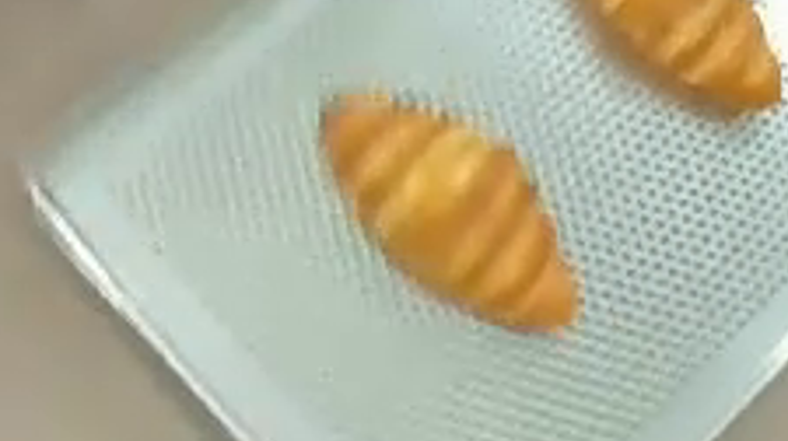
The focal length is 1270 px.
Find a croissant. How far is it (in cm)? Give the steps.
Pixel: (436, 190)
Opposite edges: (323, 140), (572, 275)
Apparent span = √((572 - 323)² + (275 - 140)²) = 283 px
True span ≈ 12.9 cm
Distance from the camera = focal length × true span / apparent span = 1270 × 12.9 / 283 = 57.9 cm
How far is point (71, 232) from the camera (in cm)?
55.4
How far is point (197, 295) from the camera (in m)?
0.564
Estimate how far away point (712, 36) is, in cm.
60.8
